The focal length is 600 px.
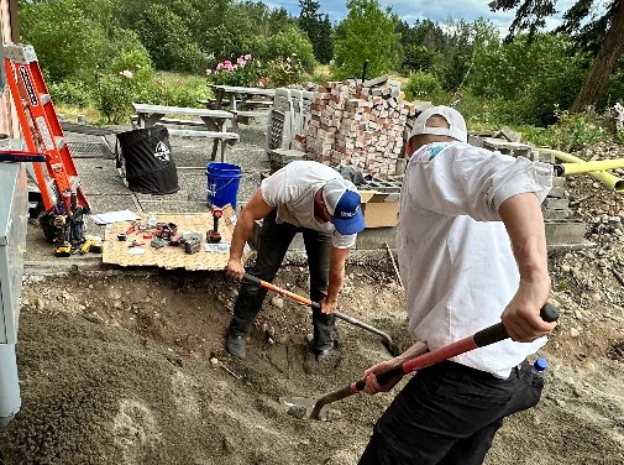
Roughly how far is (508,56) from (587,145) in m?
11.6

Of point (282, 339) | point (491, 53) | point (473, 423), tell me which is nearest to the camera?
point (473, 423)

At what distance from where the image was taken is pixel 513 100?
806 inches

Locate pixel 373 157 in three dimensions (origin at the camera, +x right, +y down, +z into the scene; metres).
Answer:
(0.81, -0.96, 8.30)

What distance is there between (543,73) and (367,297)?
632 inches

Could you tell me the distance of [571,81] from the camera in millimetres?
18882

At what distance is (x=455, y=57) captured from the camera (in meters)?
33.6

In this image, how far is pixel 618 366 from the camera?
575 centimetres

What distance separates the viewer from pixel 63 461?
10.5 ft

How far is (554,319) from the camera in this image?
1934 mm

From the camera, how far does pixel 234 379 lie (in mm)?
4692

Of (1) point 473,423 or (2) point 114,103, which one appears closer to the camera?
(1) point 473,423

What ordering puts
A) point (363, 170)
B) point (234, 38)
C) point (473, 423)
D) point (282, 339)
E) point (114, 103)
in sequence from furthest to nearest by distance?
1. point (234, 38)
2. point (114, 103)
3. point (363, 170)
4. point (282, 339)
5. point (473, 423)

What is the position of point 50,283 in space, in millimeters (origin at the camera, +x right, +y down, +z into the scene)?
(-2172, 438, 4888)

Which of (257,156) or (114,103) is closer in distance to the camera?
(257,156)

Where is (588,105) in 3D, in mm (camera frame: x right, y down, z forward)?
(7096, -3171, 16272)

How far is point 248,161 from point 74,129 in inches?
126

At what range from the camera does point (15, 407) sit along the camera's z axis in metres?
3.30

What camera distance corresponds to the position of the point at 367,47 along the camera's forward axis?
20.8 m

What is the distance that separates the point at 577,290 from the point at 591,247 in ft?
2.90

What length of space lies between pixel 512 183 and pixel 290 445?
2500mm

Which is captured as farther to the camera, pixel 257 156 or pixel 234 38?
pixel 234 38

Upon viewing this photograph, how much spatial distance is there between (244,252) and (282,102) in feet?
14.7
